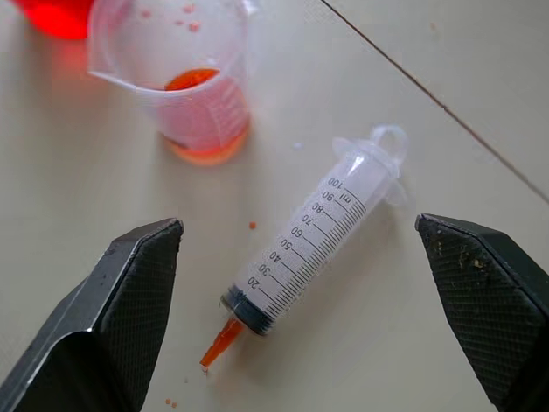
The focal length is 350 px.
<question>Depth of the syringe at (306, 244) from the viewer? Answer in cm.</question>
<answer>20.3</answer>
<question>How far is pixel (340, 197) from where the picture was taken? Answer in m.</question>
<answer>0.210</answer>
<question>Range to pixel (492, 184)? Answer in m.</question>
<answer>0.243</answer>
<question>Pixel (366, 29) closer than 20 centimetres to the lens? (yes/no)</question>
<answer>No</answer>
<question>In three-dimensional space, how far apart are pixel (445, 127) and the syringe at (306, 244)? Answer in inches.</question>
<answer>5.5</answer>
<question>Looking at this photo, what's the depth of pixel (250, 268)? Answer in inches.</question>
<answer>8.2</answer>
